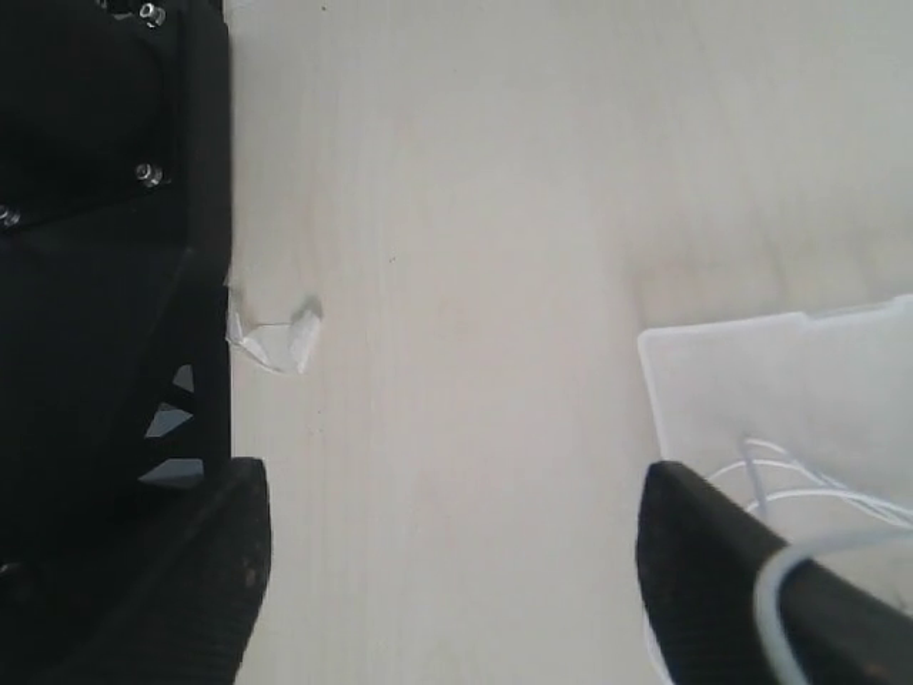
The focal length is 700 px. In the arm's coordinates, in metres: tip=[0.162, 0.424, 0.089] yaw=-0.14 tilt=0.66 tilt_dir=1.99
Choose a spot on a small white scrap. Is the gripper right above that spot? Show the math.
Small white scrap: at (280, 348)
Spot straight below the gripper: (576, 481)
Gap right in the image ≈ -0.111 m
Gap up in the image ≈ 0.046 m
Image right, in the arm's axes = (cos(yaw), sin(yaw)) = (cos(-0.14), sin(-0.14)) = (0.990, -0.140)
Image up, in the arm's axes = (-sin(yaw), cos(yaw)) = (0.140, 0.990)
Move = gap right × image right + gap up × image up = -0.111 × (0.990, -0.140) + 0.046 × (0.140, 0.990) = (-0.103, 0.061) m
New position = tip + move = (0.162, 0.424) + (-0.103, 0.061) = (0.059, 0.485) m
Distance to move = √((-0.103)² + 0.061²) = 0.120 m
Lined up (within 0.02 m)? 0.120 ≥ 0.02, so no
